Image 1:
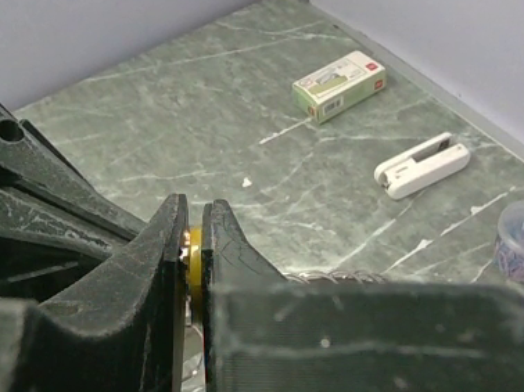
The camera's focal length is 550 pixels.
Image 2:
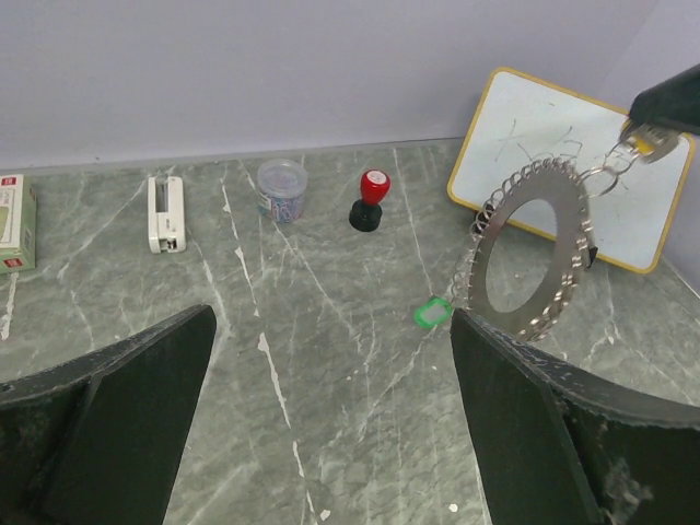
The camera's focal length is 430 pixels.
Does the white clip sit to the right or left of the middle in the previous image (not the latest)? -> right
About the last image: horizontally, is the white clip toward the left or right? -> left
